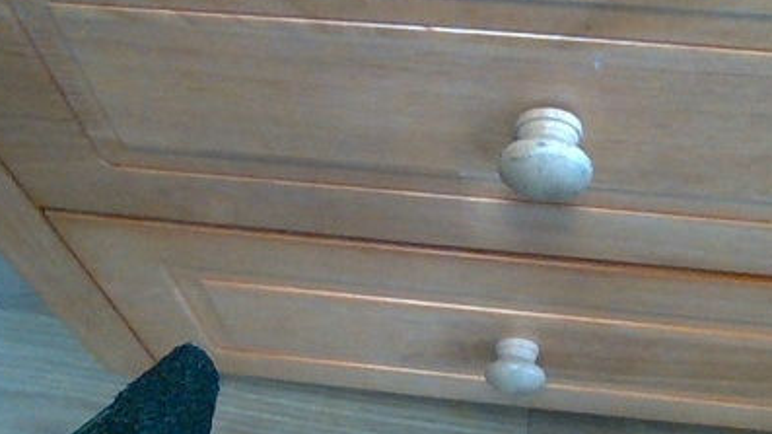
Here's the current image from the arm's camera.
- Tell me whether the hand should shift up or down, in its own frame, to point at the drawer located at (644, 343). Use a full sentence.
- For pointing at the drawer located at (644, 343), the required vertical shift in the gripper's own frame is down.
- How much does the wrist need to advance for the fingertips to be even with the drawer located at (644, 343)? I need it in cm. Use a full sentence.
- The remaining forward travel before the fingers are even with the drawer located at (644, 343) is 17.1 cm.
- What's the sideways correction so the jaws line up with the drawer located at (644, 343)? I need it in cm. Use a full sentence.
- The arm's lateral step to align the jaws with the drawer located at (644, 343) is 7.6 cm right.
